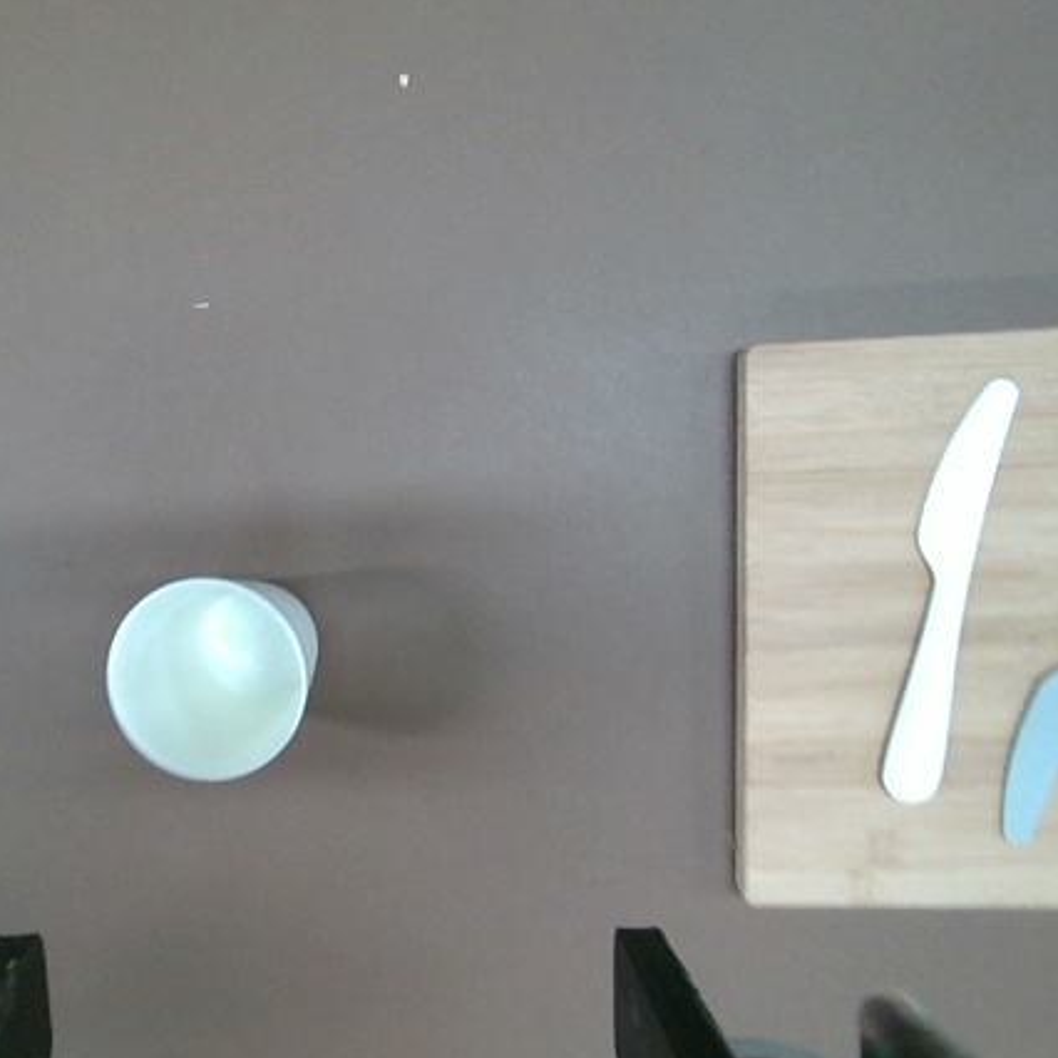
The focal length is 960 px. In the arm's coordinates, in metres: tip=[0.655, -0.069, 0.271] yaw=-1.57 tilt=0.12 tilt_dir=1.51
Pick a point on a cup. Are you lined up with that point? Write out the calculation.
Cup: at (214, 654)
Where the gripper would land: (436, 663)
Offset right in the picture ≈ -0.098 m
Offset up in the picture ≈ 0.005 m
Picture right, in the arm's axes = (cos(yaw), sin(yaw)) = (cos(-1.57), sin(-1.57)) = (0.001, -1.000)
Picture up, in the arm's axes = (-sin(yaw), cos(yaw)) = (1.000, 0.001)
Move = offset right × picture right + offset up × picture up = -0.098 × (0.001, -1.000) + 0.005 × (1.000, 0.001) = (0.005, 0.098) m
Target = tip + move = (0.655, -0.069) + (0.005, 0.098) = (0.660, 0.029) m
Distance to move = √(0.005² + 0.098²) = 0.098 m
Lined up (within 0.02 m)? 0.098 ≥ 0.02, so no
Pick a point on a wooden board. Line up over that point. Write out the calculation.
Wooden board: at (848, 423)
Where the gripper would land: (436, 663)
Offset right in the picture ≈ 0.168 m
Offset up in the picture ≈ 0.101 m
Picture right, in the arm's axes = (cos(yaw), sin(yaw)) = (cos(-1.57), sin(-1.57)) = (0.001, -1.000)
Picture up, in the arm's axes = (-sin(yaw), cos(yaw)) = (1.000, 0.001)
Move = offset right × picture right + offset up × picture up = 0.168 × (0.001, -1.000) + 0.101 × (1.000, 0.001) = (0.101, -0.168) m
Target = tip + move = (0.655, -0.069) + (0.101, -0.168) = (0.756, -0.237) m
Distance to move = √(0.101² + (-0.168)²) = 0.196 m
Lined up to begin with (within 0.02 m)? 0.196 ≥ 0.02, so no
